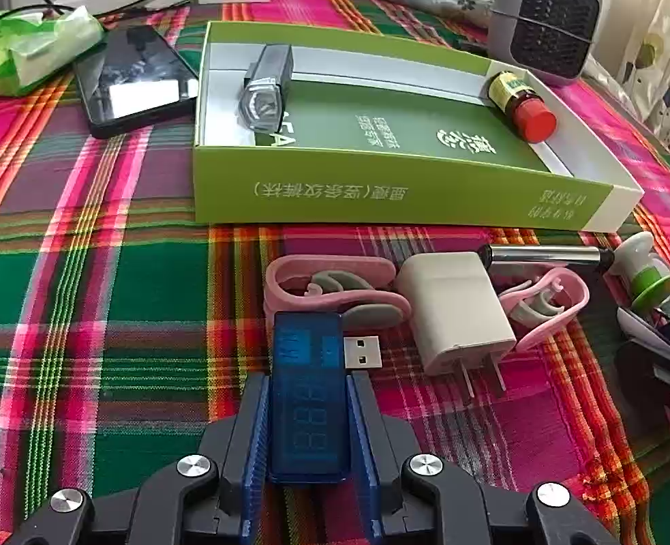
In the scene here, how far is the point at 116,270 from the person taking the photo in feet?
0.480

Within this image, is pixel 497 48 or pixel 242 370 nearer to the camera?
pixel 242 370

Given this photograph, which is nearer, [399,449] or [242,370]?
[399,449]

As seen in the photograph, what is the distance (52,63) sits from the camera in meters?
0.217

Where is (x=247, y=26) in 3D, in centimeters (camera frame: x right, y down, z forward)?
(-5.1, -15.1, 22.2)

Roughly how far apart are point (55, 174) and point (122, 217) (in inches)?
2.31

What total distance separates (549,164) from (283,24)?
19.5 cm

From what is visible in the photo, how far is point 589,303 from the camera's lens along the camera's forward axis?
178 millimetres

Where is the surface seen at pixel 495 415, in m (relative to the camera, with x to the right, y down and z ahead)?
(0.057, 0.050, 0.134)

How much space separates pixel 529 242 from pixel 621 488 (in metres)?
0.125

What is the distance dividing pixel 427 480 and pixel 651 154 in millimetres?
439

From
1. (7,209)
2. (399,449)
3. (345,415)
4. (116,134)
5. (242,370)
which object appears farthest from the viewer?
(116,134)

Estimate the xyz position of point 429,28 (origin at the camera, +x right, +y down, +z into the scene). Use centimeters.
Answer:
(11.2, -27.5, 41.1)

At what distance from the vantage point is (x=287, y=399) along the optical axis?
4.34 inches

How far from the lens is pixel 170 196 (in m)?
0.176

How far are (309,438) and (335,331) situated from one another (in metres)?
0.035

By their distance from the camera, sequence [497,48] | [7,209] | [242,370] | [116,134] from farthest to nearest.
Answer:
[497,48]
[116,134]
[7,209]
[242,370]

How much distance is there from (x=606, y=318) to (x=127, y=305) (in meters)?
0.212

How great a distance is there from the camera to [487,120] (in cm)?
26.9

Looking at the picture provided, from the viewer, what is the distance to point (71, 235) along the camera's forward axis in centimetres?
15.3

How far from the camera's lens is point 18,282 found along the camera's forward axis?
13.4cm

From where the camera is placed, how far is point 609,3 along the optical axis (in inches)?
20.76

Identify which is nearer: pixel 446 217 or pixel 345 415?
pixel 345 415
